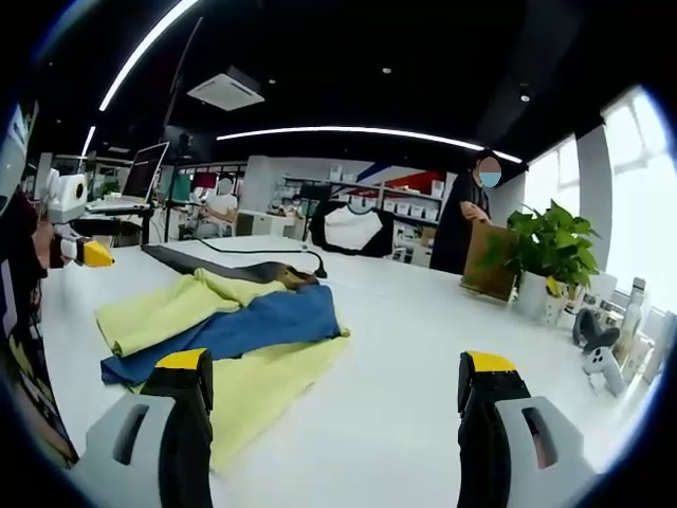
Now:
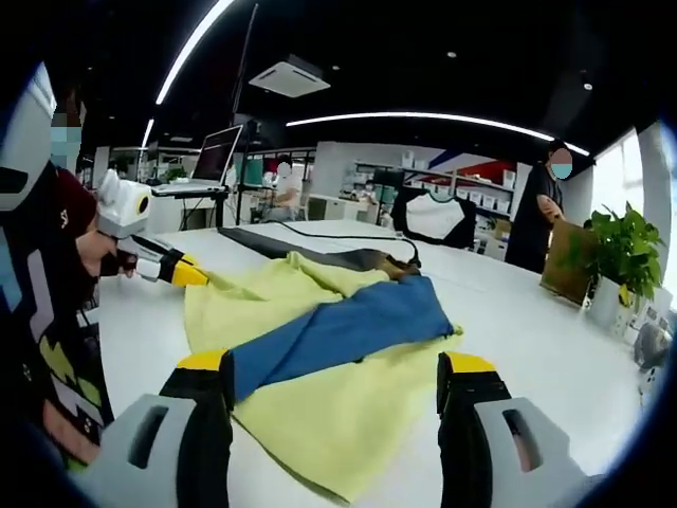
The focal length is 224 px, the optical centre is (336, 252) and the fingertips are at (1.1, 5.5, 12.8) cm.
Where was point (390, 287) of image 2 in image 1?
[285, 296]
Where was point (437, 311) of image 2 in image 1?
[327, 316]
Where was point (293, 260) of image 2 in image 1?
[200, 275]
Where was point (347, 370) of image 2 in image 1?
[224, 365]
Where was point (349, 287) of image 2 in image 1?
[246, 297]
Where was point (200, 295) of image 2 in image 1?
[117, 308]
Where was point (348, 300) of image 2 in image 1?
[244, 308]
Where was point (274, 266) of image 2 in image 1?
[183, 280]
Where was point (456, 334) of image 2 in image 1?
[342, 336]
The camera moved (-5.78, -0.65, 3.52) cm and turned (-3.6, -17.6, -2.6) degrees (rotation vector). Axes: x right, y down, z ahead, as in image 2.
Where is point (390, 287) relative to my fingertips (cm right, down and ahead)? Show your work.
In image 1: (285, 296)
Lens distortion: too large to triangulate
Estimated depth ≈ 32.6 cm
Right of the camera ≈ 8.1 cm
Down from the camera ≈ 5.2 cm
From the fingertips = (right, down, depth) - fingertips = (8.1, 5.2, 32.6) - (1.1, 5.5, 12.8) = (7.0, -0.3, 19.8) cm
Is that point where the fingertips would close? no
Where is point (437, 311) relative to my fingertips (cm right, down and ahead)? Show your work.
In image 1: (327, 316)
Lens distortion: too large to triangulate
Estimated depth ≈ 27.6 cm
Right of the camera ≈ 13.8 cm
Down from the camera ≈ 8.0 cm
From the fingertips = (right, down, depth) - fingertips = (13.8, 8.0, 27.6) - (1.1, 5.5, 12.8) = (12.7, 2.5, 14.8) cm
Is that point where the fingertips would close? no
